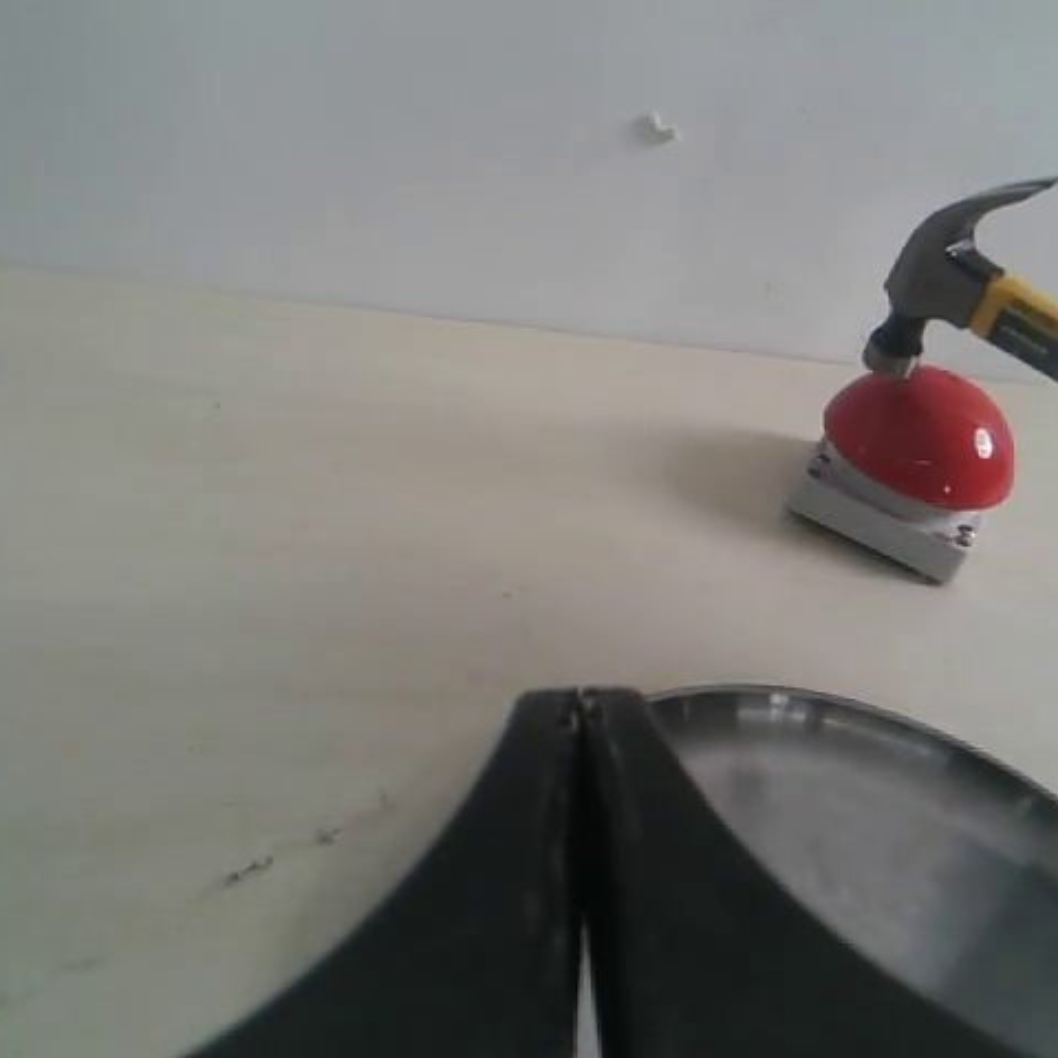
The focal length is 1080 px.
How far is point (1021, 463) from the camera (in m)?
0.62
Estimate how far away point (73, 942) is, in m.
0.30
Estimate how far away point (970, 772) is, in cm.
39.3
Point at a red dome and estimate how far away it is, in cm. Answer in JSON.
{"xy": [929, 435], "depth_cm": 48.3}
